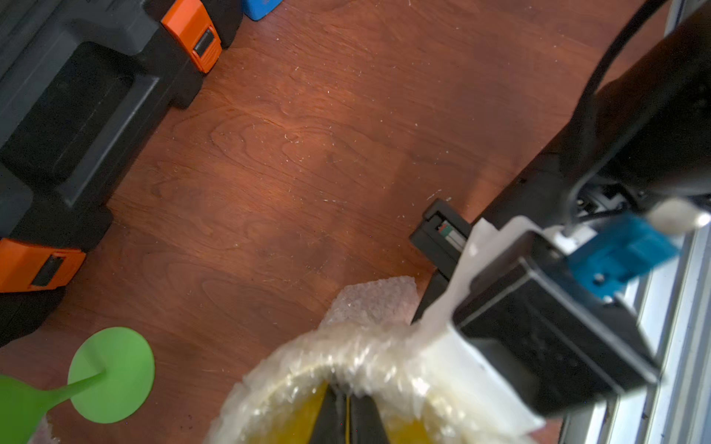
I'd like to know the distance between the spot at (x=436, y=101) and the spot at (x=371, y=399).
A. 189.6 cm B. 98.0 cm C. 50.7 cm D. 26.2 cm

D.

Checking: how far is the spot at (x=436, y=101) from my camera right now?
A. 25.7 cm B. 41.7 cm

A.

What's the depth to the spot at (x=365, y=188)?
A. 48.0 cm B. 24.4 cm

B.

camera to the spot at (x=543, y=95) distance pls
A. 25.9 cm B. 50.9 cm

A.

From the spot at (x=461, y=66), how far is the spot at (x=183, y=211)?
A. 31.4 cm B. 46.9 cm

A.

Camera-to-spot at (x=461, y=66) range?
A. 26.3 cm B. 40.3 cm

A.

